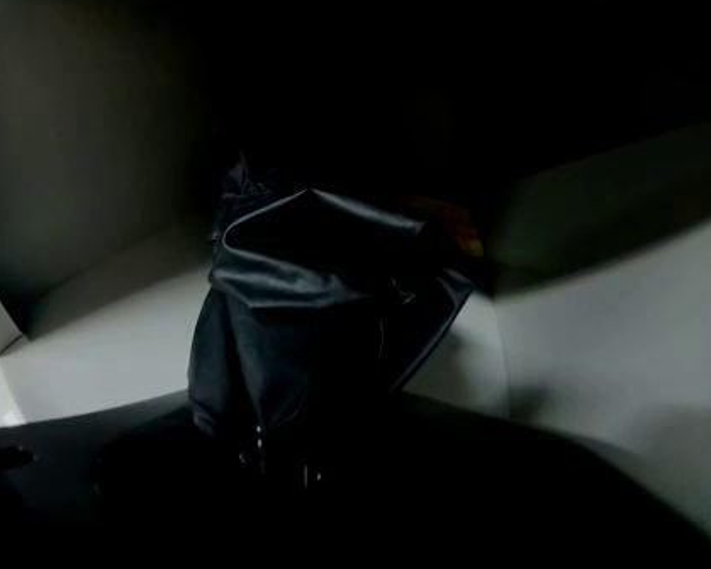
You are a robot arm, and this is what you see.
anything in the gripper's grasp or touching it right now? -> Can't tell for sure, too dark around the gripper
How far from the camera would you say pixel (80,374) is (inches)? Answer in JSON. -> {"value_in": 3.1}
Which is the closer of the two, pixel (428,202) or the spot located at (472,362)? Answer in JSON. -> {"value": "spot located at (472,362)"}
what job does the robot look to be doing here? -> Unclear, maybe handling something in a dim enclosed space
I'm trying to tell which is farther from the camera, pixel (75,335) or pixel (475,405). Answer in JSON. -> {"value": "pixel (475,405)"}
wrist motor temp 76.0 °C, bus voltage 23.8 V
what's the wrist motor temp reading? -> 76.0 °C
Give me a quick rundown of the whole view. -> The view is very dark, with a crumpled, slightly shiny black item in the middle. Pale grey surfaces show on both sides and there's a dim orange-yellow patch behind it on the right. The bottom of the frame is mostly a black shape with a few small glints.
